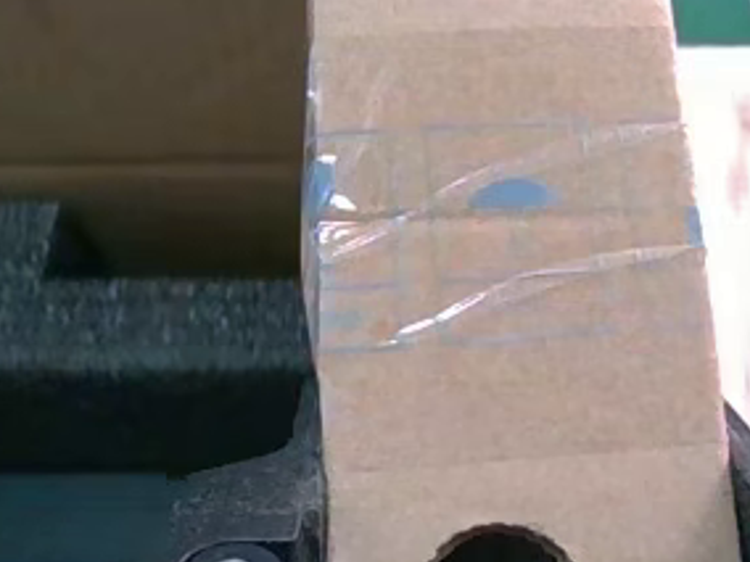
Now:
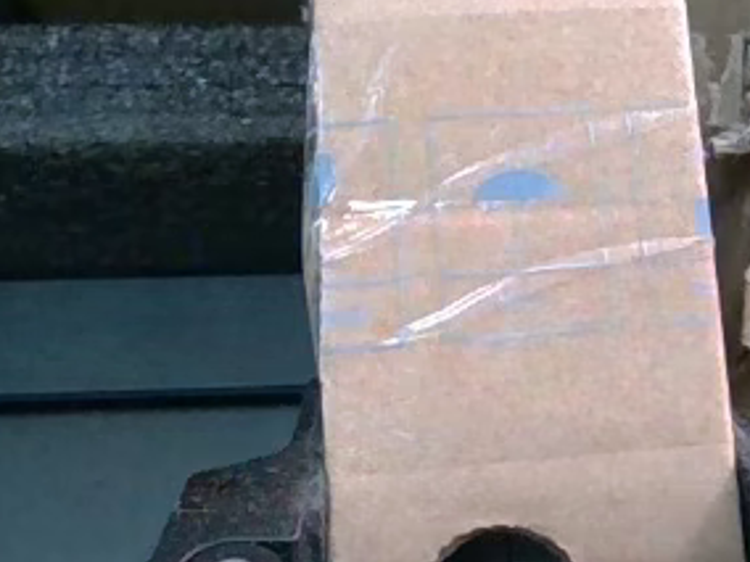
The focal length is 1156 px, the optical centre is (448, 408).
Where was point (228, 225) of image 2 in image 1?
[245, 431]
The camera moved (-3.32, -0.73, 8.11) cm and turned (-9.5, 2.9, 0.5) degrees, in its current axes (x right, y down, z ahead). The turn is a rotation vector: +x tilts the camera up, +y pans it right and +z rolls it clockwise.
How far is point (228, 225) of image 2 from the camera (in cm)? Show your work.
Same point in image 1: (245, 431)
Lens distortion: small
Without the rotation = (245, 431) rotated by (9.5, -2.9, -0.5) degrees = (181, 239)
Parallax in x = 181 - 228 = -47 px
Pixels from centre = 181 - 448 = -267 px
Depth = (focal length * move right - pixels from centre * move ahead) / parallax = (1156 * (-3.32) - (-267) * 8.11) / (-47) = (-3837.92 - (-2165.37)) / (-47) = -1672.55 / (-47) = 35.6 cm
